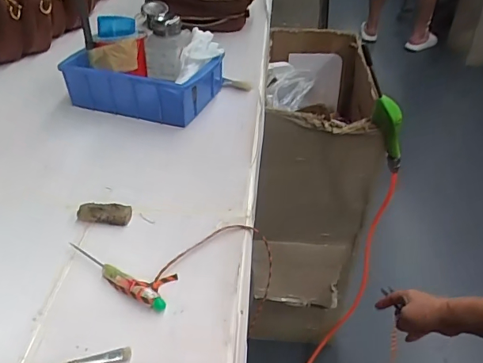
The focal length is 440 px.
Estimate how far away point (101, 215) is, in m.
0.432
